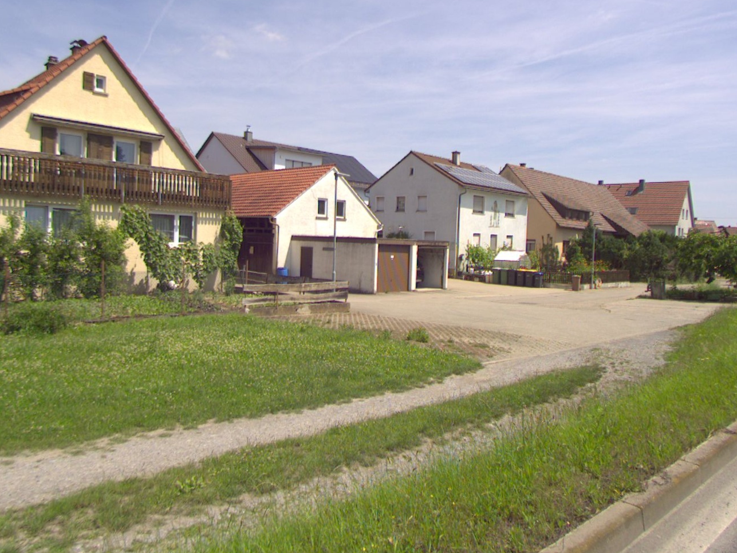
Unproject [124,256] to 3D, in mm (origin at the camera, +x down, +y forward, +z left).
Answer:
(-689, 19607, 8711)

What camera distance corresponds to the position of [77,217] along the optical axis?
16500 mm

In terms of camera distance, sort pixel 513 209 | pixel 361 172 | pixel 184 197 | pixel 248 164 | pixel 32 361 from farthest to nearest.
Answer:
pixel 361 172 > pixel 513 209 > pixel 248 164 > pixel 184 197 > pixel 32 361

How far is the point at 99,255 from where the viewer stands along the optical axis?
57.3 feet

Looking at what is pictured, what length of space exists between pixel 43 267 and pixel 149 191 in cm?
677

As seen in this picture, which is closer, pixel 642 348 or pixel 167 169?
pixel 642 348

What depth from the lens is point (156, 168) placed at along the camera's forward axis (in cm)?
1980

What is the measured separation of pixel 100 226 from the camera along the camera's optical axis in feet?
56.4

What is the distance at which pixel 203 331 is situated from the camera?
36.8 ft

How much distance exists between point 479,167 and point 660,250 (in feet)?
52.5

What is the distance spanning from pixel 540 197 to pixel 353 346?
158 ft

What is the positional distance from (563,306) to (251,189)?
1923 cm

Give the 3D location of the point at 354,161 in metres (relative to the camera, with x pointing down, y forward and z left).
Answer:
(-10.90, 55.69, 1.46)

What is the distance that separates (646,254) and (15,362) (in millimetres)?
49824

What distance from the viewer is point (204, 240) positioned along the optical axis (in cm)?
2206

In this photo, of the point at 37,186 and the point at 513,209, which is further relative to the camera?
the point at 513,209

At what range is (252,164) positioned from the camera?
4354cm

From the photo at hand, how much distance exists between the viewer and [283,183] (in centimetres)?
3256

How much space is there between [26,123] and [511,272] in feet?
97.3

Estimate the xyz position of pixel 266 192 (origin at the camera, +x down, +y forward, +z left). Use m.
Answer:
(-4.71, 32.50, 5.95)

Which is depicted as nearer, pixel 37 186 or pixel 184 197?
pixel 37 186

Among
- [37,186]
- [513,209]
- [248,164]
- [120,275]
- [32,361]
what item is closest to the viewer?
[32,361]

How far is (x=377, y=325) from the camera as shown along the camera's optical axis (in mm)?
14541
